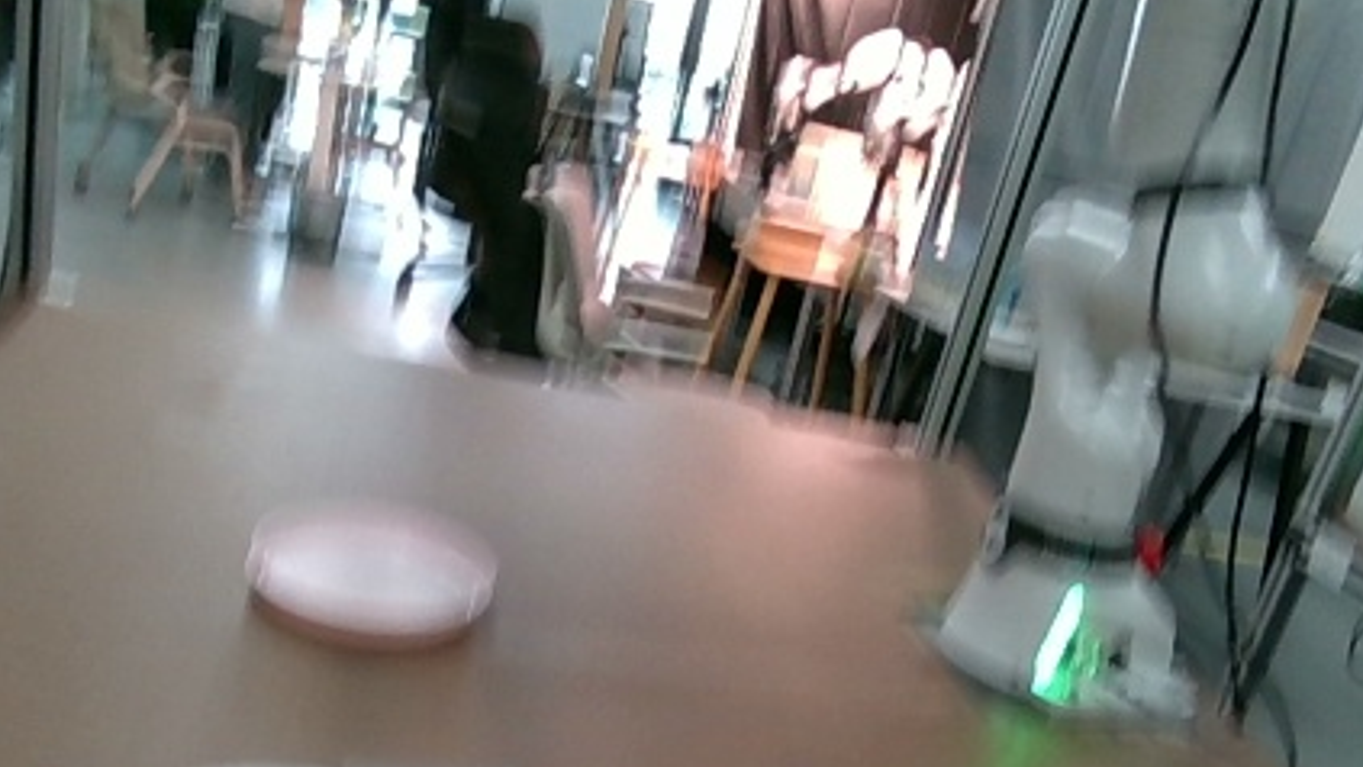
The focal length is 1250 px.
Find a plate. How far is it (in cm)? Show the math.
Pixel: (375, 578)
Edges: (249, 576), (494, 576)
Apparent size = 494 - 249 = 245 px
Physical size ≈ 19.0 cm
Distance from the camera = focal length * physical size / apparent size = 1250 * 19.0 / 245 = 96.9 cm
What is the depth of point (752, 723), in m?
0.93
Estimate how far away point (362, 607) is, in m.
0.91
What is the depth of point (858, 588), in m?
1.24
